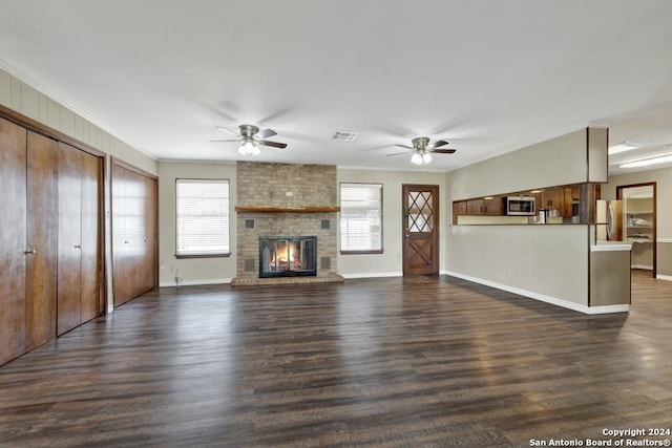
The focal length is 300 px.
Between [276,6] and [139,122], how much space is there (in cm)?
319

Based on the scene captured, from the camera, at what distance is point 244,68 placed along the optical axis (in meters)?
2.71

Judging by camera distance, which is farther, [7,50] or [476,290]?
[476,290]

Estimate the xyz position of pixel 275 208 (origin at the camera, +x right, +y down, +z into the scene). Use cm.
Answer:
(-131, -34, 651)

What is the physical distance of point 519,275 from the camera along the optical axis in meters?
5.47

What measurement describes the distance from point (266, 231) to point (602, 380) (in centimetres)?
583

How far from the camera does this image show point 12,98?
2719 mm

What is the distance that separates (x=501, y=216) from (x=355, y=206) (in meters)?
3.32

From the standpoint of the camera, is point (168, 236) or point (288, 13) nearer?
point (288, 13)

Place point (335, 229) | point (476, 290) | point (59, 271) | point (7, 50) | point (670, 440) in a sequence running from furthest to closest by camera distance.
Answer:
point (335, 229) → point (476, 290) → point (59, 271) → point (7, 50) → point (670, 440)

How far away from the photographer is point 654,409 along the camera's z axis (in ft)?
6.76

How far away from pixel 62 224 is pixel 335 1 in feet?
12.4

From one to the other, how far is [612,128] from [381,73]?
393cm

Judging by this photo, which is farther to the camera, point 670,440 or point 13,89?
point 13,89

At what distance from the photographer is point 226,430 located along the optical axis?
1.86 metres

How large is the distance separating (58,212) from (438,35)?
167 inches

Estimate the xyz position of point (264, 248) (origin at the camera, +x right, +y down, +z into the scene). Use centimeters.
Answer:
(-162, 55, 677)

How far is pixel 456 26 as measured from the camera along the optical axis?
2139 millimetres

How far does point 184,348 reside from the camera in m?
3.09

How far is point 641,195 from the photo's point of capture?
7.57 metres

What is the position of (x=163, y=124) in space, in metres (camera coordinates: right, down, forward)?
(-2.41, -1.39, 4.19)

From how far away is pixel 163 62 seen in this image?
8.51ft

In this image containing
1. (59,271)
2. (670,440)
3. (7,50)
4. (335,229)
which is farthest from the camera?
(335,229)
